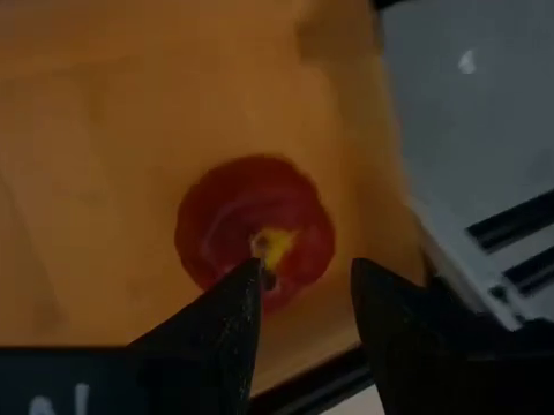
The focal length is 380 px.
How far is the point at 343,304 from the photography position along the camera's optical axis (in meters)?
0.25

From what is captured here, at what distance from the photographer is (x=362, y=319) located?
0.310ft

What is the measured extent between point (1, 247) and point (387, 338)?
0.632 feet

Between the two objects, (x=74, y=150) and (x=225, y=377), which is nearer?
(x=225, y=377)

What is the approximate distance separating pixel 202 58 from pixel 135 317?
0.504 ft

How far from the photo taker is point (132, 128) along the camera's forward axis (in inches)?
8.03

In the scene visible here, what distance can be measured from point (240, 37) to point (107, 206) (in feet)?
0.40

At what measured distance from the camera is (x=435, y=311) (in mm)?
71

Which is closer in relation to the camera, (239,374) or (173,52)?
(239,374)

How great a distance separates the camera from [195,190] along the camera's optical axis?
0.713ft

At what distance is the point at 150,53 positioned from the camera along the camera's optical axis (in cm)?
20.3

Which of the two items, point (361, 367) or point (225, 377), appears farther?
point (361, 367)

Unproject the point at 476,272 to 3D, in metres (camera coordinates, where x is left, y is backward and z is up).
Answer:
(-0.103, -0.192, -0.034)

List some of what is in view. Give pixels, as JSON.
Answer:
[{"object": "red apple", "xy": [253, 232]}]

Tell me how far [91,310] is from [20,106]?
0.366ft

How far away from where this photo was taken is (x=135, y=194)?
8.21 inches

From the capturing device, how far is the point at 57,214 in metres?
0.19

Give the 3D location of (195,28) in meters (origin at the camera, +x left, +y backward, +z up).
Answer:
(0.046, -0.210, 0.101)
